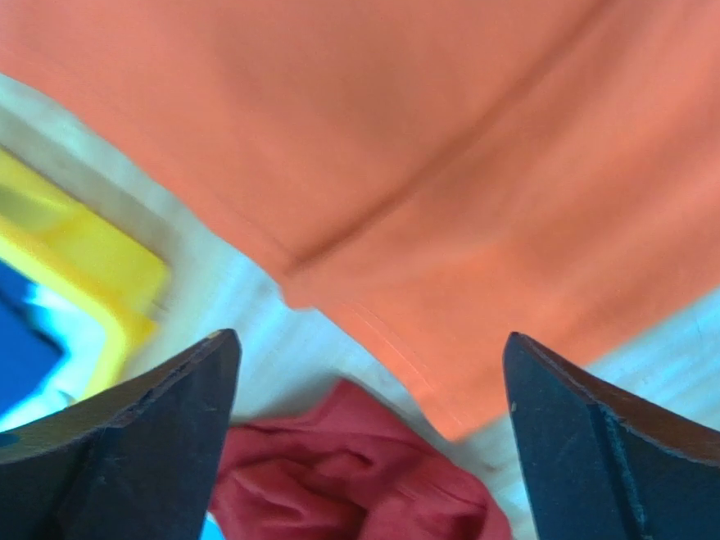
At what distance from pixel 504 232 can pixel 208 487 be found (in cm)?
16.0

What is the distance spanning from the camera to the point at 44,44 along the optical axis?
252mm

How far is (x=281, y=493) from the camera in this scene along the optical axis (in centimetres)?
29.9

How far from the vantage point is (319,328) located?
0.285 meters

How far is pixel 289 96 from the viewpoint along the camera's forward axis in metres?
0.229

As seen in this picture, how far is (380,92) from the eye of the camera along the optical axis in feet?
0.710

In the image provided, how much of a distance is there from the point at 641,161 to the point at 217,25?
17.8 cm

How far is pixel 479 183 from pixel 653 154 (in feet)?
0.217

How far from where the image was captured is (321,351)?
293 millimetres

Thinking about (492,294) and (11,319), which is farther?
(11,319)

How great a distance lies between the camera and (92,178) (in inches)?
11.08

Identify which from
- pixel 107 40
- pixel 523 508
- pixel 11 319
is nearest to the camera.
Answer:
pixel 107 40

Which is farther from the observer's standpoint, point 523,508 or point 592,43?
point 523,508

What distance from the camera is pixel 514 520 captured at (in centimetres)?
31.1

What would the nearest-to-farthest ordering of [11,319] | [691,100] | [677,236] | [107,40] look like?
[691,100]
[677,236]
[107,40]
[11,319]

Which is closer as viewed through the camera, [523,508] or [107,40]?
[107,40]

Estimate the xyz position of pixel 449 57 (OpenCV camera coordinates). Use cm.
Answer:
(3.4, -8.1, 20.2)

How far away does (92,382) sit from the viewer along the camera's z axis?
262 millimetres

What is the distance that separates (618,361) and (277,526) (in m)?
0.205

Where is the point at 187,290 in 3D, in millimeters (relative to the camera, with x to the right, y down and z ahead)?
(-96, 12, 300)

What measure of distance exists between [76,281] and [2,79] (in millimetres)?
118

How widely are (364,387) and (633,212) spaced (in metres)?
0.164

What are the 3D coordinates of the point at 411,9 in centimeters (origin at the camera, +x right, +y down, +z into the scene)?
(1.9, -9.7, 19.9)
